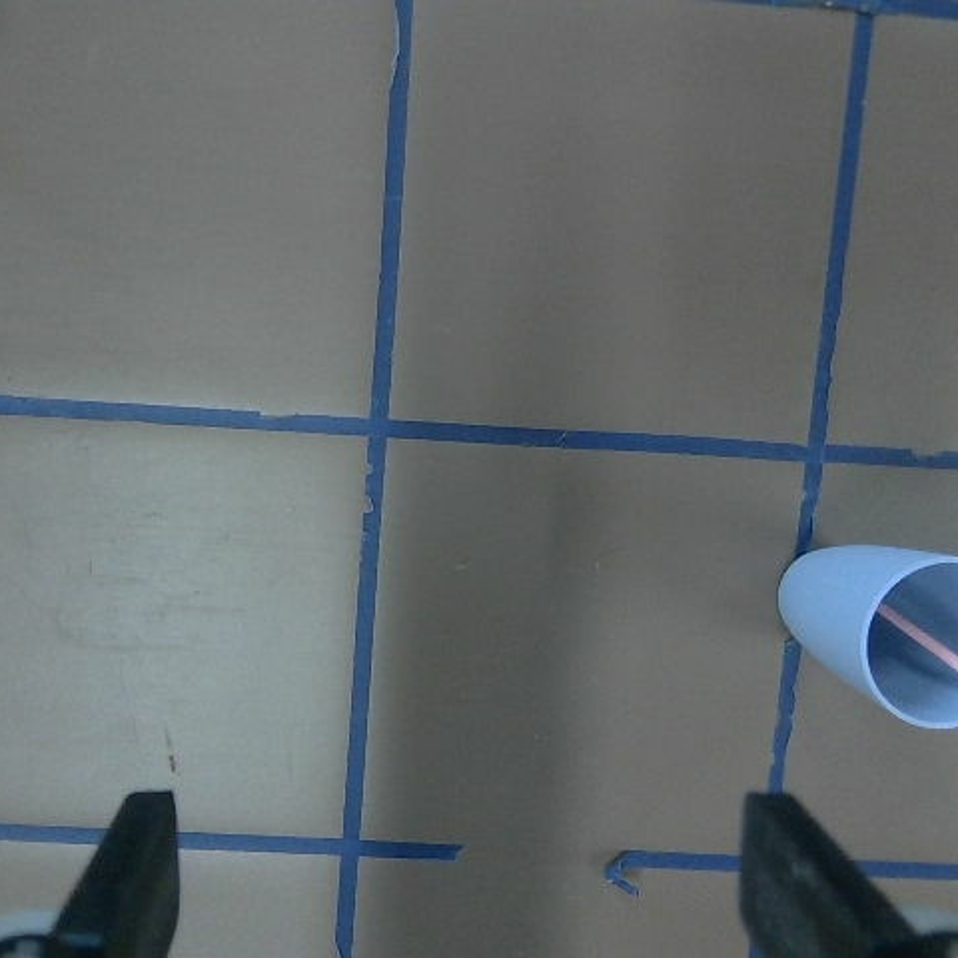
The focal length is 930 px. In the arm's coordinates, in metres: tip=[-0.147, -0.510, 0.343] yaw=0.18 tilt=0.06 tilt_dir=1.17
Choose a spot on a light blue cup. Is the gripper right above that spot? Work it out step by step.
Light blue cup: at (955, 597)
Where the gripper would land: (386, 549)
Gap right in the image: about 0.276 m
Gap up in the image: about -0.021 m
Image right, in the arm's axes = (cos(yaw), sin(yaw)) = (cos(0.18), sin(0.18)) = (0.984, 0.179)
Image up, in the arm's axes = (-sin(yaw), cos(yaw)) = (-0.179, 0.984)
Move = gap right * image right + gap up * image up = 0.276 * (0.984, 0.179) + (-0.021) * (-0.179, 0.984) = (0.275, 0.029) m
New position = tip + move = (-0.147, -0.510) + (0.275, 0.029) = (0.128, -0.481) m
Length of the move = sqrt(0.275^2 + 0.029^2) = 0.277 m
Lined up (within 0.02 m)? 0.277 >= 0.02, so no
